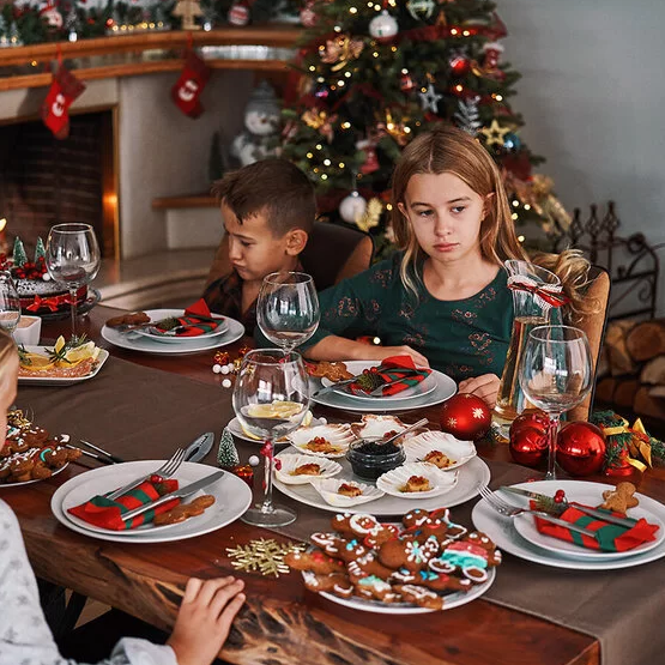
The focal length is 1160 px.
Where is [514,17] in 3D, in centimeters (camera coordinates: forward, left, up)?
(454, -71, 123)

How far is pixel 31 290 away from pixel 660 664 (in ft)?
5.35

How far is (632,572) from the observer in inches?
52.8

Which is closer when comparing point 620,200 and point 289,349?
point 289,349

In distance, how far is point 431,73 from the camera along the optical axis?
3.96 meters

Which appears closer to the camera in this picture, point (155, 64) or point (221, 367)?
point (221, 367)

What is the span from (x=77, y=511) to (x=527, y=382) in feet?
1.97

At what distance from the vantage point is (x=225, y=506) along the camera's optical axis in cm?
150

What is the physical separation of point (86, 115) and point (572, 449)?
3.87 metres

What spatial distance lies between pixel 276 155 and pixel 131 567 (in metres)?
3.70

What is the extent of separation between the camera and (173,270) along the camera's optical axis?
5043 mm

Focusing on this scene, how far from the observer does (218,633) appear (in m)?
1.28

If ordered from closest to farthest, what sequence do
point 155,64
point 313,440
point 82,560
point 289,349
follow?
point 82,560
point 313,440
point 289,349
point 155,64

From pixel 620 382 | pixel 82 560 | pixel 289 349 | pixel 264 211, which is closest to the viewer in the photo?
pixel 82 560

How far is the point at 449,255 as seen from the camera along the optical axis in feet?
7.40

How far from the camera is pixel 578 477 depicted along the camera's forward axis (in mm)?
1622

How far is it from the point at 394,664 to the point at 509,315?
121 centimetres

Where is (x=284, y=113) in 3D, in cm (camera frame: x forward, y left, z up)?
(407, 17, 77)

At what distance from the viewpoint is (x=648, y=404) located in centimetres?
389

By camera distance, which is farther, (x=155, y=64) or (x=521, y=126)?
(x=155, y=64)

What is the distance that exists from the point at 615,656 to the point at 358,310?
1.32 meters

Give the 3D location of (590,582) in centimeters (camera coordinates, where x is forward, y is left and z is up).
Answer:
(132, -29, -28)

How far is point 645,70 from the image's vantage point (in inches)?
166
